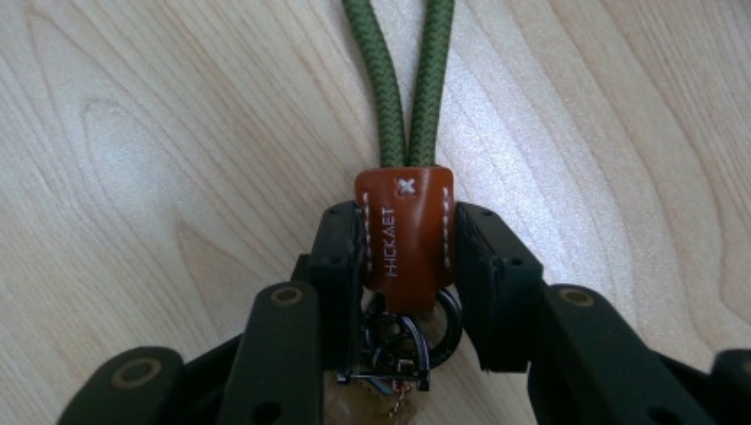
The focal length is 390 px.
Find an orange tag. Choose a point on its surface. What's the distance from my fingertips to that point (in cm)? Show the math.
Where the fingertips would meet: at (405, 234), depth ~ 11.2 cm
Orange tag: at (404, 195), depth ~ 8.3 cm
Ahead = object depth - fingertip depth = 8.3 - 11.2 = -2.9 cm
Right of the fingertips ~ -0.2 cm
Down from the fingertips ~ -1.0 cm
Straight-line distance = sqrt(ahead**2 + right**2 + down**2) = sqrt((-2.9)**2 + (-0.2)**2 + (-1.0)**2) = 3.1 cm
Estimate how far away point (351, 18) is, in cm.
10.0
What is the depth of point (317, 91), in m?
0.106
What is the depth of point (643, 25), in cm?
10.3
